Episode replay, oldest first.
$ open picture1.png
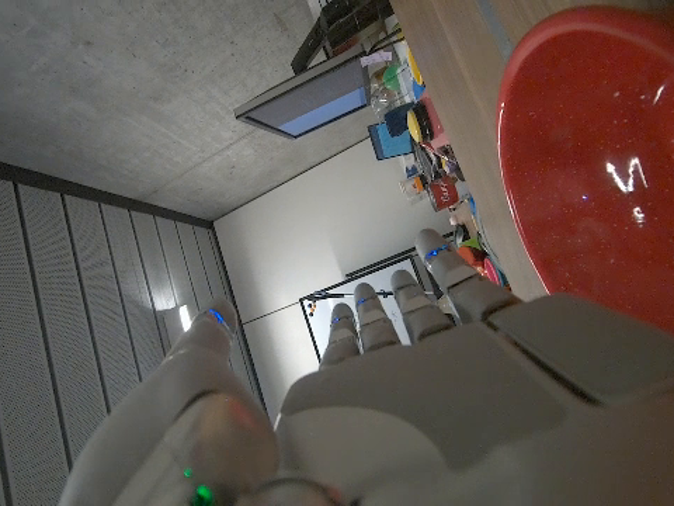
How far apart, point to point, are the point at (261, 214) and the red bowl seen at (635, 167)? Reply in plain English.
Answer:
Looks like 2.5 m.
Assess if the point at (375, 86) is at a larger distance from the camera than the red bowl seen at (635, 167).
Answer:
Yes
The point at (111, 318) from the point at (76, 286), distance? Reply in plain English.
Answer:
Best guess: 0.2 m.
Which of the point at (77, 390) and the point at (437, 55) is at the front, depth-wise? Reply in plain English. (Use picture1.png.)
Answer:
That would be the point at (437, 55).
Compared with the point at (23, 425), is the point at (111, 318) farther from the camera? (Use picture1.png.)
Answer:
Yes
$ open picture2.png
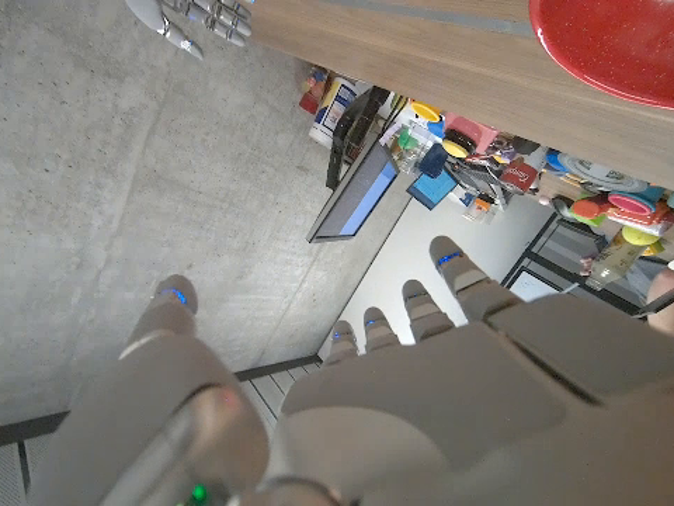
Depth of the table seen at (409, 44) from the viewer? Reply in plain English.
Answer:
Approximately 0.5 m.
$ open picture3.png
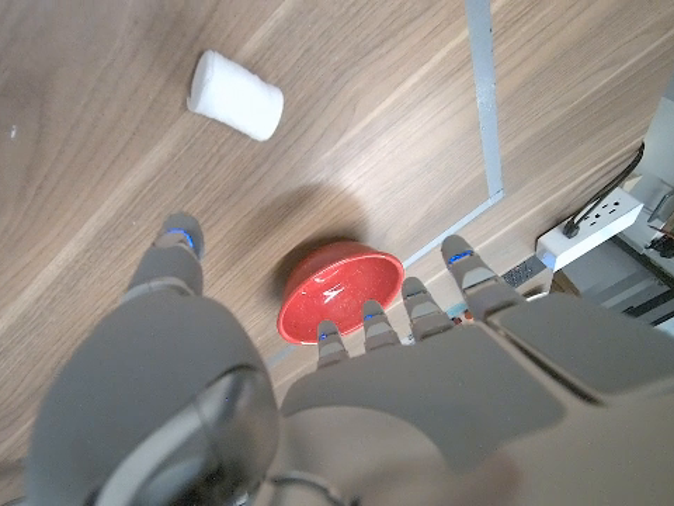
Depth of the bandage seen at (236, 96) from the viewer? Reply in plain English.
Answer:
The camera is 0.2 m from the bandage seen at (236, 96).
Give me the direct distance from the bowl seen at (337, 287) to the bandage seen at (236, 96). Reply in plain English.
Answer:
roughly 0.3 m
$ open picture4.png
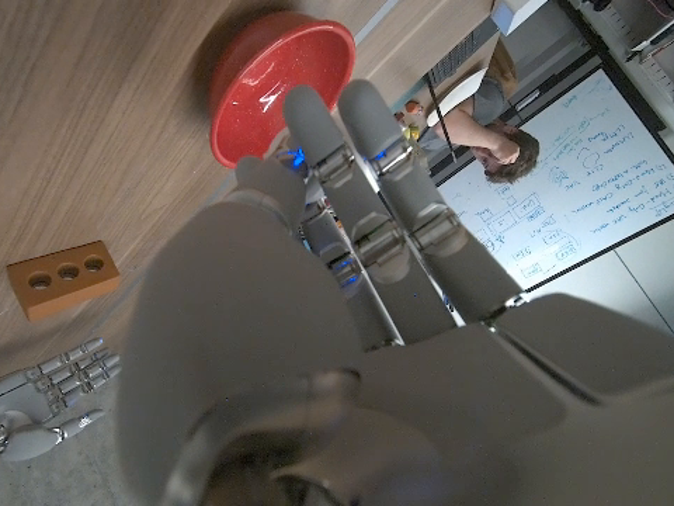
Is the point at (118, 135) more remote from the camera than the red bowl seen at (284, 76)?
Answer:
No
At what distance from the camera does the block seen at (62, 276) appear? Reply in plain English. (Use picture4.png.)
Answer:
0.3 m.
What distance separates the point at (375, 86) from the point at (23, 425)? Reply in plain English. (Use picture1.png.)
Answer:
Roughly 1.8 m in a straight line.
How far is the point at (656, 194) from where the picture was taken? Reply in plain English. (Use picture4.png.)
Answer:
I'd estimate 1.8 m.
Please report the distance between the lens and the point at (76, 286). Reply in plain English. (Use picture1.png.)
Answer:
1.3 m from the camera.
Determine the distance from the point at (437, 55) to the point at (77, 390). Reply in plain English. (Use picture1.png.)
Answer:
They're about 1.6 m apart.
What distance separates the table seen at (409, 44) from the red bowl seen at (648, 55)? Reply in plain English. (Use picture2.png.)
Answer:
Looks like 0.3 m.
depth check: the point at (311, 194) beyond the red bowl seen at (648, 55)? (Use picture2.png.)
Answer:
Yes
